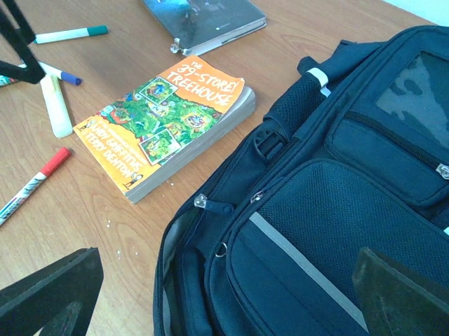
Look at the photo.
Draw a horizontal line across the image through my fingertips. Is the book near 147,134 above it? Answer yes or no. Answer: Yes.
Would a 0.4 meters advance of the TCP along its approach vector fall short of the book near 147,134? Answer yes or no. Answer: No.
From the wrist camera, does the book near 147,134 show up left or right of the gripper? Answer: Left.
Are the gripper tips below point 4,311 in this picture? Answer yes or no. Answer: No.
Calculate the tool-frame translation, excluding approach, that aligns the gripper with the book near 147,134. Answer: Left: 0.098 meters / down: 0.036 meters.
